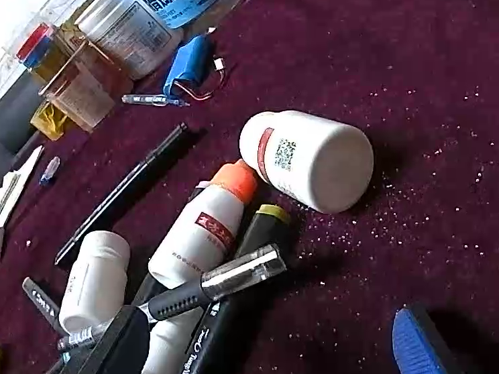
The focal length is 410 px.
Starting above the white bottle seen at (317, 160), does the gripper need to move left in the image to reach the orange cap seen at (235, 178)? -> yes
An arrow drawn on the photo from the white bottle seen at (317, 160) to the orange cap seen at (235, 178) points which way horizontally, left or right? -> left
